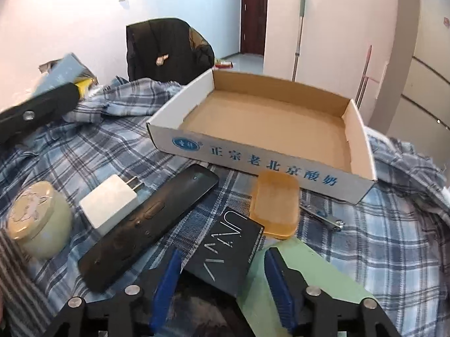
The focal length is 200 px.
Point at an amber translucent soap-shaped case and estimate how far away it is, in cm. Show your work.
Location: (276, 205)
Opposite edges: (250, 201), (299, 208)
Span in the image = √((299 - 250)² + (208 - 201)²) = 49 px
Real span ≈ 4.1 cm
Distance = focal length · real span / span in the image = 200 · 4.1 / 49 = 16.7 cm
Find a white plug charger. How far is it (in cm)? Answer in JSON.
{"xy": [110, 205], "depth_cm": 15.8}
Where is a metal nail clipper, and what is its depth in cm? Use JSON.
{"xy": [324, 218], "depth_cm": 16.9}
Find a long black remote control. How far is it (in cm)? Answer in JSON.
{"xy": [148, 229], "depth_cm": 15.4}
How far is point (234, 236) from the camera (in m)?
0.127
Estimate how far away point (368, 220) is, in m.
0.169
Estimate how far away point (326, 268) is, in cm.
12.9
